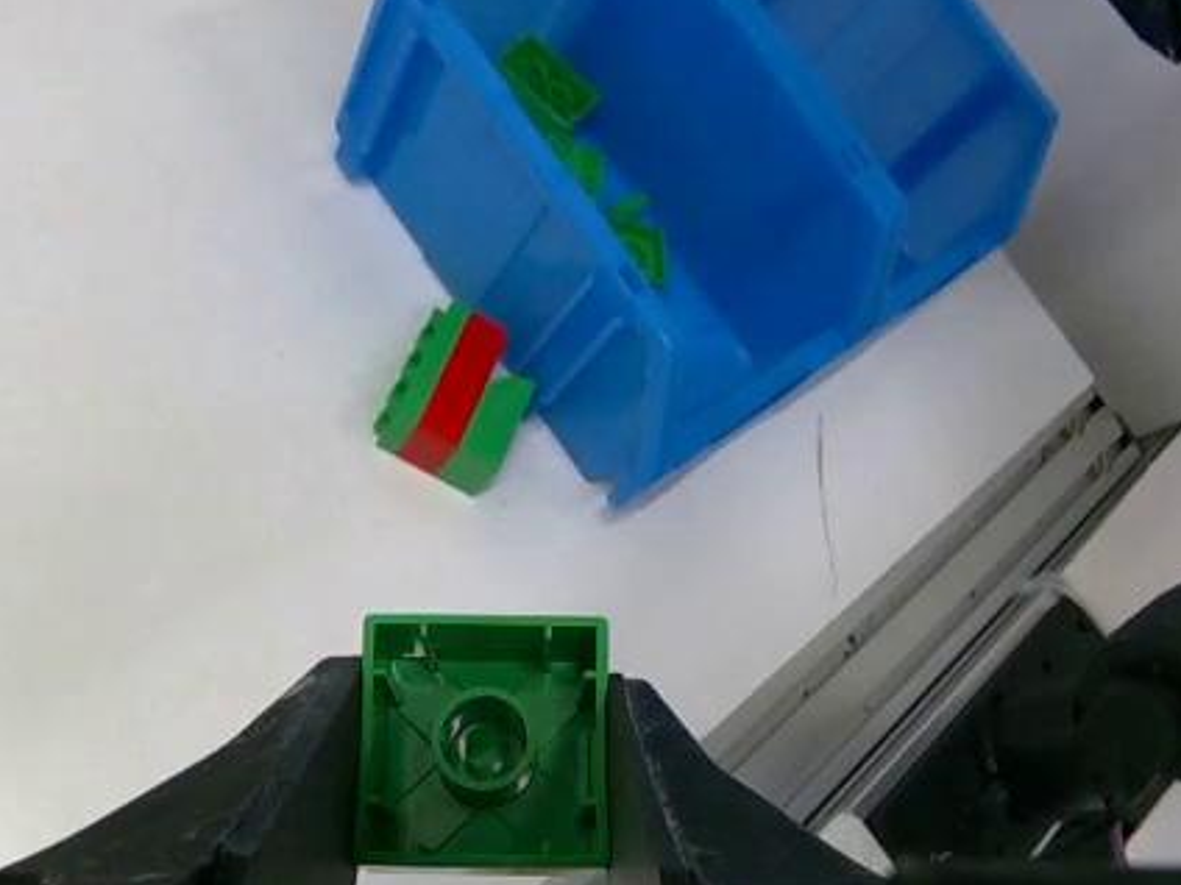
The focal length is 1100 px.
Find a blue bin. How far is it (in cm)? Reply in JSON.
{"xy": [828, 132], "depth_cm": 47.2}
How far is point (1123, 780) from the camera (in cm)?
45.4
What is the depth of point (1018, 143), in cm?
56.1
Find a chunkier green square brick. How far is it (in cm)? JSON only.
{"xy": [483, 708], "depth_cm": 14.3}
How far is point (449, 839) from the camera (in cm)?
14.2
